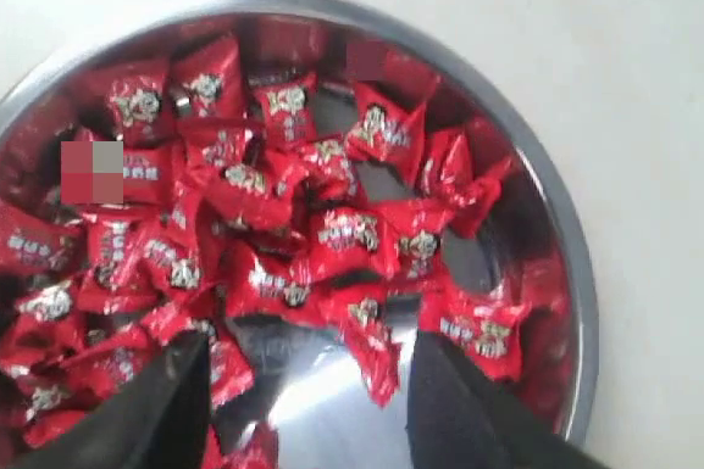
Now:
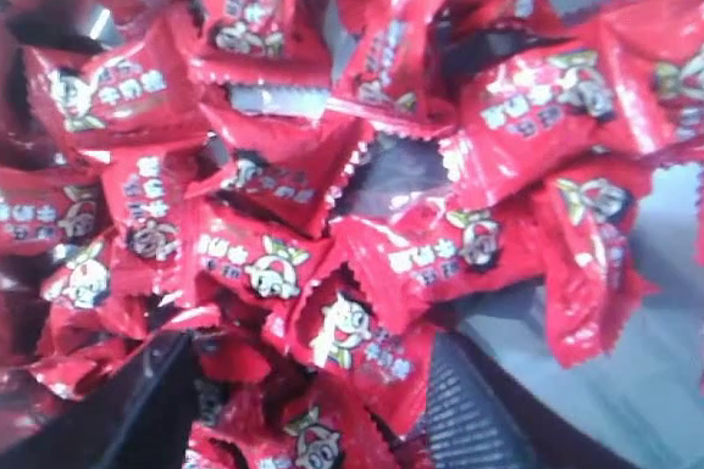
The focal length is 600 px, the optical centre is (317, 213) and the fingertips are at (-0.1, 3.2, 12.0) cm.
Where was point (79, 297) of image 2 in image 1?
[49, 313]
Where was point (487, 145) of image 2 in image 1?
[316, 251]
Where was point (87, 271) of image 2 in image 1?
[57, 297]
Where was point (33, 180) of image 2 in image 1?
[43, 227]
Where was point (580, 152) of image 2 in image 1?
[359, 267]
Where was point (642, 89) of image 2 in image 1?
[392, 244]
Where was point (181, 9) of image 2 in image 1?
[179, 144]
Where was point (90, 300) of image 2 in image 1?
[54, 317]
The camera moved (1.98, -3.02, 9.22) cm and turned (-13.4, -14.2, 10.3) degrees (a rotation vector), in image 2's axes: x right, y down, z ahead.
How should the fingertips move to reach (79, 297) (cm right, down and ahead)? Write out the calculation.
Same point in image 1: (49, 313)
Lens distortion: small
With the camera's turn undone = (49, 313) rotated by (13.4, 14.2, -10.3) degrees = (223, 199)
Disparity in x = 223 - 79 = 144 px
Pixels from centre = 223 - 317 = -94 px
Depth = (focal length × move right - pixels from centre × move ahead) / disparity = (600 × 1.98 - (-94) × 9.22) / 144 = (1188 - (-866.68)) / 144 = 2054.68 / 144 = 14.3 cm
Right of the camera = (x - centre x) × depth / focal length = (79 - 317) × 14.3 / 600 = -5.7 cm
Down from the camera = (y - centre y) × depth / focal length = (297 - 213) × 14.3 / 600 = 2.0 cm
From the fingertips = (right, down, depth) - fingertips = (-5.7, 2.0, 14.3) - (-0.1, 3.2, 12.0) = (-5.6, -1.2, 2.3) cm
If I closed now, would that point be between the fingertips? no
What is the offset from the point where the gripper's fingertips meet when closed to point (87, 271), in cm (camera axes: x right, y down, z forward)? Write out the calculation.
Same point in image 1: (57, 297)
Lens distortion: small
With the camera's turn undone = (57, 297) rotated by (13.4, 14.2, -10.3) degrees = (226, 184)
Disparity in x = 226 - 87 = 139 px
Pixels from centre = 226 - 317 = -91 px
Depth = (focal length × move right - pixels from centre × move ahead) / disparity = (600 × 1.98 - (-91) × 9.22) / 139 = (1188 - (-839.02)) / 139 = 2027.02 / 139 = 14.6 cm
Right of the camera = (x - centre x) × depth / focal length = (87 - 317) × 14.6 / 600 = -5.6 cm
Down from the camera = (y - centre y) × depth / focal length = (271 - 213) × 14.6 / 600 = 1.4 cm
From the fingertips = (right, down, depth) - fingertips = (-5.6, 1.4, 14.6) - (-0.1, 3.2, 12.0) = (-5.5, -1.8, 2.6) cm
If I closed now, would that point be between the fingertips? no
